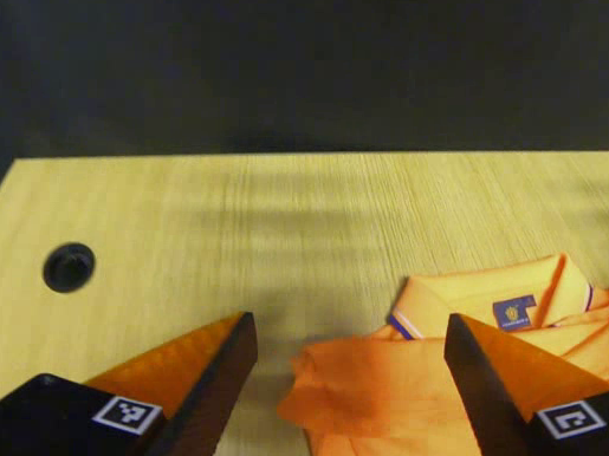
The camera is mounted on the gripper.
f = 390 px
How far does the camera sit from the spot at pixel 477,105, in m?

Roughly 0.295 meters from the viewpoint.

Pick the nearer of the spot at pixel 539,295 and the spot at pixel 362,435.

the spot at pixel 362,435

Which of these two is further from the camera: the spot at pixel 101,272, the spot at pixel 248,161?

My answer is the spot at pixel 248,161.

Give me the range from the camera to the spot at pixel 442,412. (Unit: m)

Estimated at 0.218 meters.

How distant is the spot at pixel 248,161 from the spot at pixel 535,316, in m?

roughly 0.304 meters

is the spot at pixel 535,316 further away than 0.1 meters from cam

yes

